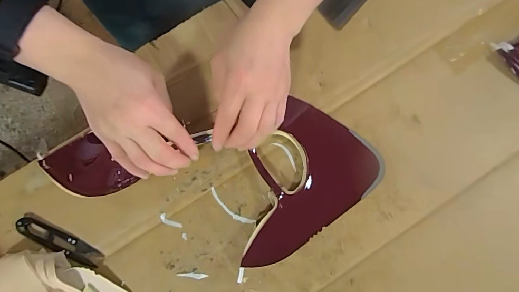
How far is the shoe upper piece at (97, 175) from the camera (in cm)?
35.7
